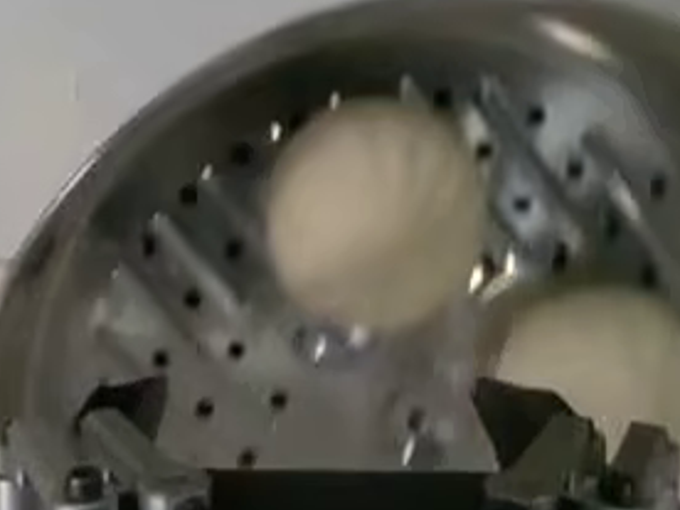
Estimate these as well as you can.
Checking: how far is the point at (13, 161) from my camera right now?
The z-distance from the camera to the point at (13, 161) is 40.8 centimeters.
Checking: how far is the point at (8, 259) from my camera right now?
The z-distance from the camera to the point at (8, 259) is 42.0 centimeters.
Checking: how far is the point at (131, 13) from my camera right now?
The z-distance from the camera to the point at (131, 13) is 40.2 centimeters.
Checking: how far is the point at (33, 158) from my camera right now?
The z-distance from the camera to the point at (33, 158) is 41.0 centimeters.
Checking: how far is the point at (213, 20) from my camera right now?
The z-distance from the camera to the point at (213, 20) is 41.1 centimeters.
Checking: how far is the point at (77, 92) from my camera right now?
The z-distance from the camera to the point at (77, 92) is 40.6 centimeters.
